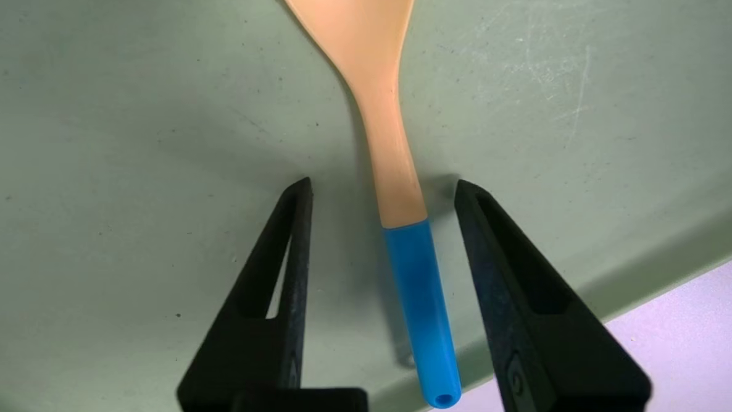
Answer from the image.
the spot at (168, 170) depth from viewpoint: 0.113 m
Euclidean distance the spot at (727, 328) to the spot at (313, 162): 0.173 m
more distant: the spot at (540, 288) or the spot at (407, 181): the spot at (407, 181)
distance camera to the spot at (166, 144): 0.109 m
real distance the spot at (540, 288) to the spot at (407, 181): 0.043 m
